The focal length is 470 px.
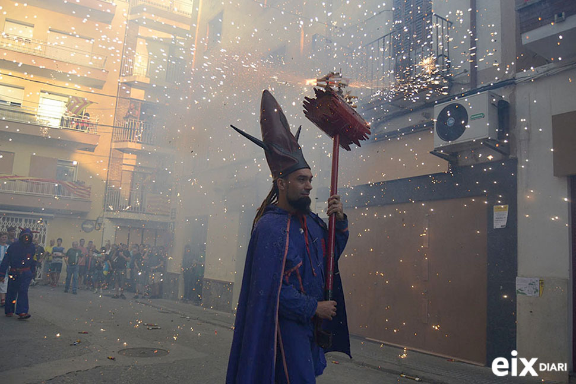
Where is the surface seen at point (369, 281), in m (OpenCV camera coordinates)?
(1.67, 1.85, 9.59)

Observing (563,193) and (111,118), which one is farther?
(111,118)

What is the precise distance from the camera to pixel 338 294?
3.11 metres

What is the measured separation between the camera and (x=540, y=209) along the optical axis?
22.5 feet

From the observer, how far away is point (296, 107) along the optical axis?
1181cm

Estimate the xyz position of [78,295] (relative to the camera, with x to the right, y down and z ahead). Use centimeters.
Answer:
(-708, 351, 1570)

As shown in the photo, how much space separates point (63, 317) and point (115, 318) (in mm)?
1059

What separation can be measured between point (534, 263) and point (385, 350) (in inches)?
117

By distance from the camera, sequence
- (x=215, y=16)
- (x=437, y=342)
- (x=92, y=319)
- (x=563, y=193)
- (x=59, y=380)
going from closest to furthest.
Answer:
(x=59, y=380) < (x=563, y=193) < (x=437, y=342) < (x=92, y=319) < (x=215, y=16)

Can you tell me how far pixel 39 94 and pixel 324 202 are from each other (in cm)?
2102

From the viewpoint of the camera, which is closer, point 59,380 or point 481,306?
point 59,380

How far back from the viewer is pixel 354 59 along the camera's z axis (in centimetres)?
1048

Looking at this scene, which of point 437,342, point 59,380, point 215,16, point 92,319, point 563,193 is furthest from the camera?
point 215,16

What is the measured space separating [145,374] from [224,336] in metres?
3.33

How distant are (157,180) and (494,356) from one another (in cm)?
2468

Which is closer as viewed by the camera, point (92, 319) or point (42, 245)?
point (92, 319)

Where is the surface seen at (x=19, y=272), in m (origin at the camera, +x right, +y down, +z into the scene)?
(-5.62, 1.68, 9.73)

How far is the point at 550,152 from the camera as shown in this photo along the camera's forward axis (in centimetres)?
686

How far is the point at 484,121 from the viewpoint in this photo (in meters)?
7.27

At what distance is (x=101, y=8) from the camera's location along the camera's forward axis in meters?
25.5

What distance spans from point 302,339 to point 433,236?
6249 millimetres

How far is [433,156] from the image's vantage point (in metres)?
8.59

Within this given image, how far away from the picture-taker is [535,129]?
7.11 metres
